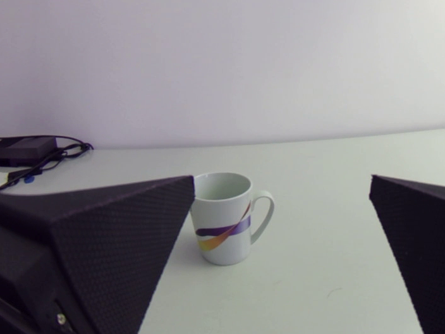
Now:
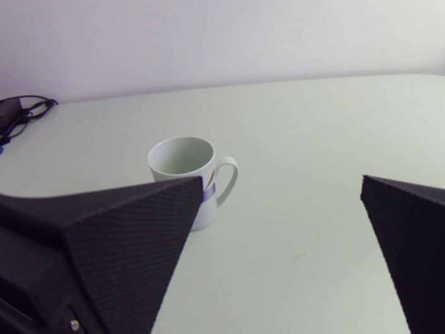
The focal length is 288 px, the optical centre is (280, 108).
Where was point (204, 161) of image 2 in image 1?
[240, 191]
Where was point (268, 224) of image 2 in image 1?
[304, 261]
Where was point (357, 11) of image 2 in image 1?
[387, 66]
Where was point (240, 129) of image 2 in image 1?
[276, 179]
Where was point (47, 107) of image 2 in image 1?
[82, 150]
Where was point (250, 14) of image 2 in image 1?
[285, 72]
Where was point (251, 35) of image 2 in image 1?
[287, 92]
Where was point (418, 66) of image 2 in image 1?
out of view
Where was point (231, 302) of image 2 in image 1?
[260, 332]
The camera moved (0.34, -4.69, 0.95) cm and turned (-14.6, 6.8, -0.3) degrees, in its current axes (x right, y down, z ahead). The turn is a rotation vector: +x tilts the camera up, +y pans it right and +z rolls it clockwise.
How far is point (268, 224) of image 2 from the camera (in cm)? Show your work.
In image 1: (304, 261)
Lens distortion: too large to triangulate
Estimated depth: about 35.1 cm
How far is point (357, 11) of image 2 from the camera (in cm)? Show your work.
In image 1: (387, 66)
Lens distortion: too large to triangulate
Estimated depth: about 79.8 cm
